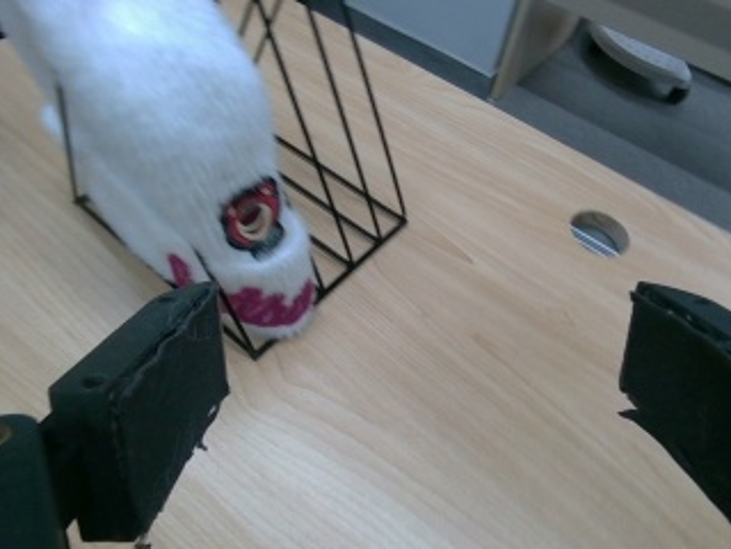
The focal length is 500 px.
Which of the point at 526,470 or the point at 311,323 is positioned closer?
the point at 526,470

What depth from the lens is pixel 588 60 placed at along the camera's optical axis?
171.7cm

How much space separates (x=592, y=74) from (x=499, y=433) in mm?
1723

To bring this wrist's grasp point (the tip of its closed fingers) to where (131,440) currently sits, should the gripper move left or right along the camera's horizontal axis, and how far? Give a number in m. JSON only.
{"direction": "left", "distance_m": 0.042}

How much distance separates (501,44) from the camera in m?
1.401

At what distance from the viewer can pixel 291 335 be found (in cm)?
31.7

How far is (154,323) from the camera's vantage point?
0.078 meters

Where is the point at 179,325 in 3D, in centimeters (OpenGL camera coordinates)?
(-2.9, -0.8, -7.9)

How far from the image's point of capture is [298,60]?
51.0 cm

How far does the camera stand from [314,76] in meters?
0.494

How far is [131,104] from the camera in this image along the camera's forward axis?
0.201 metres

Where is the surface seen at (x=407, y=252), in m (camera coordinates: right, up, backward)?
(0.032, 0.016, -0.371)

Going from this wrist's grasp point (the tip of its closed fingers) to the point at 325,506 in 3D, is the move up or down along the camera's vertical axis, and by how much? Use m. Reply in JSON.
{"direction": "down", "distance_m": 0.116}

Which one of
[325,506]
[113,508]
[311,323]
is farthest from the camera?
[311,323]

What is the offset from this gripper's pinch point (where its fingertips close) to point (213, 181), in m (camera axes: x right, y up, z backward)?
(-0.081, 0.049, -0.117)

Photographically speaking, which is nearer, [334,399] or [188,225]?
[188,225]

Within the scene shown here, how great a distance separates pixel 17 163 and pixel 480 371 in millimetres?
382

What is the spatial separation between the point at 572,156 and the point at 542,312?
188 millimetres

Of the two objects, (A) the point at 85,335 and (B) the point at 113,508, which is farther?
(A) the point at 85,335

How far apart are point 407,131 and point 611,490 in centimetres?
32.7

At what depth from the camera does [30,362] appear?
0.295 metres

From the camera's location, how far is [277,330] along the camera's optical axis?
1.004 feet

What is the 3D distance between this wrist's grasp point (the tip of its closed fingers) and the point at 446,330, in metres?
0.227

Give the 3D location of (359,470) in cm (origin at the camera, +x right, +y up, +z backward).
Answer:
(-0.3, -10.8, -27.5)

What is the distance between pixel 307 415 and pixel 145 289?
13.9 centimetres

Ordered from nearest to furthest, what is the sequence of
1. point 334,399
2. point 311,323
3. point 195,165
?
point 195,165 → point 334,399 → point 311,323
